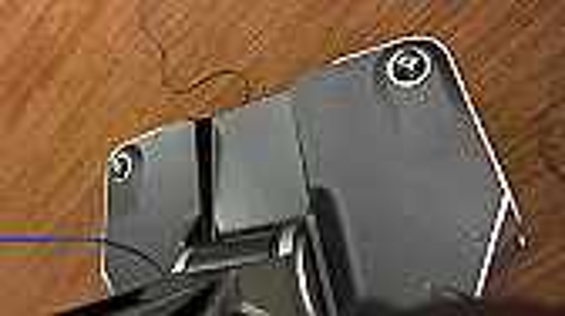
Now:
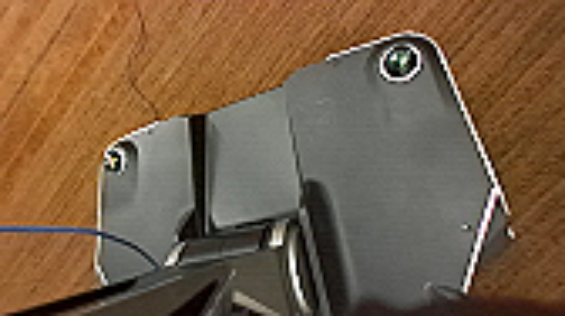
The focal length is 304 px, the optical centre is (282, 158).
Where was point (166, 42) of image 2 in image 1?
out of view
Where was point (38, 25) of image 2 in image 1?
out of view
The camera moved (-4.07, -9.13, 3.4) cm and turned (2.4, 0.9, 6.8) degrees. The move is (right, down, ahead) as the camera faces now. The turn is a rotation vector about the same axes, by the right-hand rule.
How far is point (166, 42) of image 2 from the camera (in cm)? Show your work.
In image 1: out of view, so can't triangulate
Estimated depth ≈ 87.2 cm
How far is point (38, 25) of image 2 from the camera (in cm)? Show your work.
In image 1: out of view, so can't triangulate
Estimated depth ≈ 99.8 cm
